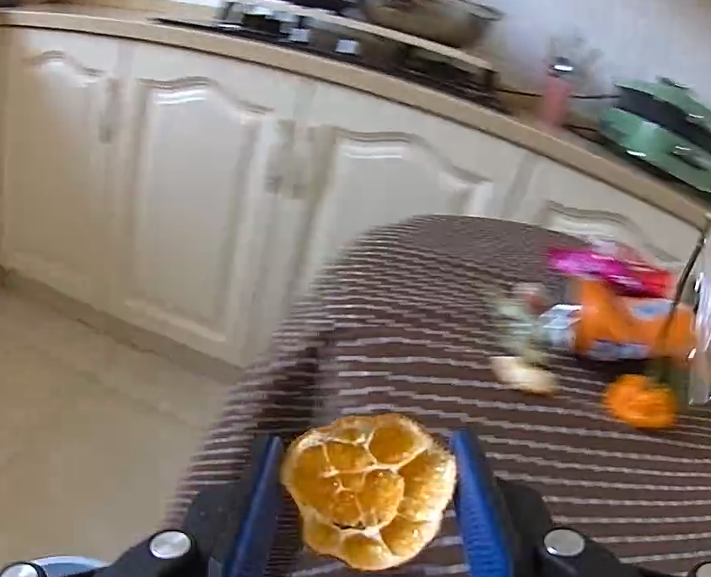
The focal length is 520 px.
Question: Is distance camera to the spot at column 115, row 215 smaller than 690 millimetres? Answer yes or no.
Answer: No.

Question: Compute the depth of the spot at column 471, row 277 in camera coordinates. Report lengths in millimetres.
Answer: Roughly 404 millimetres.

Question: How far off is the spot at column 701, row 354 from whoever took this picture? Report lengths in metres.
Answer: Roughly 0.297 metres.

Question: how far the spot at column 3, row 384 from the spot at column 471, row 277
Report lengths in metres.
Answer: Roughly 1.145 metres.

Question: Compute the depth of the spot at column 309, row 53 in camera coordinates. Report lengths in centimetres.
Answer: Roughly 87.4 centimetres.

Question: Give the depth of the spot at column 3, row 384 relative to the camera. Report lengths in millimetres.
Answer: Roughly 1023 millimetres.

